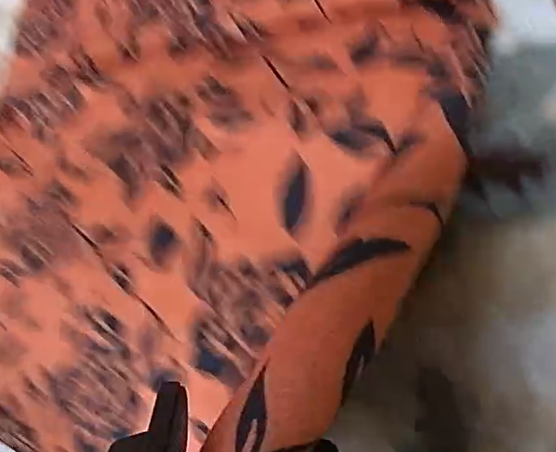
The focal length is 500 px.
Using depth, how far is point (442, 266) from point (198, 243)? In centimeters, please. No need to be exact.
12 cm
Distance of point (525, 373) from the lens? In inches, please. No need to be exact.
6 in
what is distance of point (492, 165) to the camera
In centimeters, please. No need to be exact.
19 cm
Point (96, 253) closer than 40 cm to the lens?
Yes
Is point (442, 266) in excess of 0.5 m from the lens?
No
